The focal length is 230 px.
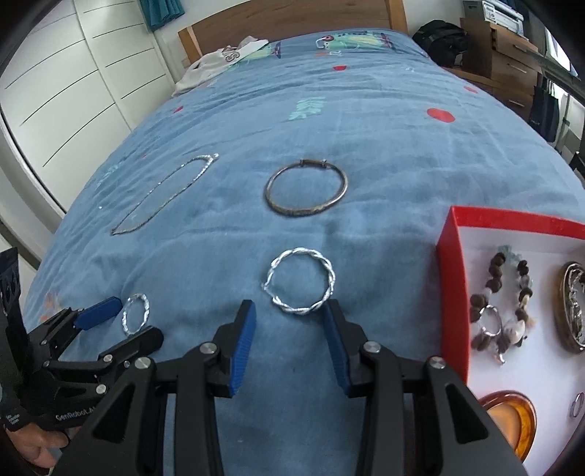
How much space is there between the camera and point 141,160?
1.177 ft

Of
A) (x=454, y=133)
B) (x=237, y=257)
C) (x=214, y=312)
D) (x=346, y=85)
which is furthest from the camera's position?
(x=346, y=85)

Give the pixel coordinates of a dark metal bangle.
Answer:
[306, 189]

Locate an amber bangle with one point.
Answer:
(512, 421)

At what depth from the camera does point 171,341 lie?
127 mm

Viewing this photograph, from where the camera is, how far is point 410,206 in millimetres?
145

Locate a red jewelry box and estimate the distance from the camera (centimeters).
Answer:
[452,264], 9.3 centimeters

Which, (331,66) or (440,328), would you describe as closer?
(440,328)

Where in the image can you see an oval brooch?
(574, 308)

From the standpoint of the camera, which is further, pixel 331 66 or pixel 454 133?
pixel 331 66

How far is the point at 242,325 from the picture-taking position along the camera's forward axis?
9.4 centimetres

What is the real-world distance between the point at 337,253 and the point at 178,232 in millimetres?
142

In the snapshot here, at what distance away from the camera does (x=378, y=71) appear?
0.390 meters

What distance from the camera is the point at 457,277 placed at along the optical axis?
0.084 metres

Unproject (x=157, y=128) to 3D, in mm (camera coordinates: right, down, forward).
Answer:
(-380, -339, 501)

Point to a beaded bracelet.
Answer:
(503, 300)

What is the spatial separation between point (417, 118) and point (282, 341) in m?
0.299

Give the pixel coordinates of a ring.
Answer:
[576, 405]

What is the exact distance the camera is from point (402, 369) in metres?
0.065

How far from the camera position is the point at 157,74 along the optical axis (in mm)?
1137

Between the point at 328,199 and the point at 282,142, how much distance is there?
0.374 ft

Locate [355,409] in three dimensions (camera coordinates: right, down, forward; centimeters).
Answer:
(3.1, 7.6, 8.1)

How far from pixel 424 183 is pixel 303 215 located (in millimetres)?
105
